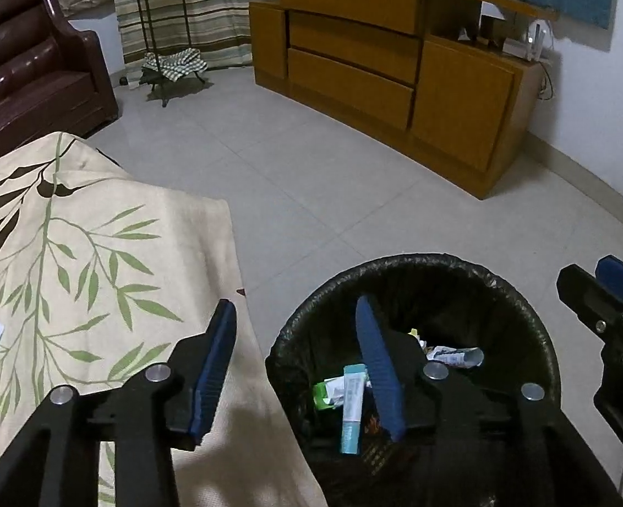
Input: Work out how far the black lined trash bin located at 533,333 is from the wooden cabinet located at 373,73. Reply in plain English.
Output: Approximately 44.7 in.
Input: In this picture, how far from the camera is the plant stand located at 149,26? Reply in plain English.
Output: That's 54.7 in.
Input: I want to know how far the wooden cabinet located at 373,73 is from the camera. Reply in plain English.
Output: Roughly 43.8 in.
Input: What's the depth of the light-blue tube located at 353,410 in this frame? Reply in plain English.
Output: Depth: 11.5 in.
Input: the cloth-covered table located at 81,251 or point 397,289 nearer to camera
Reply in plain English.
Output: It looks like the cloth-covered table located at 81,251 is nearer.
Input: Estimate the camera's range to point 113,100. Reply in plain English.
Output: That's 56.5 in.
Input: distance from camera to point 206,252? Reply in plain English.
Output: Around 7.9 in.
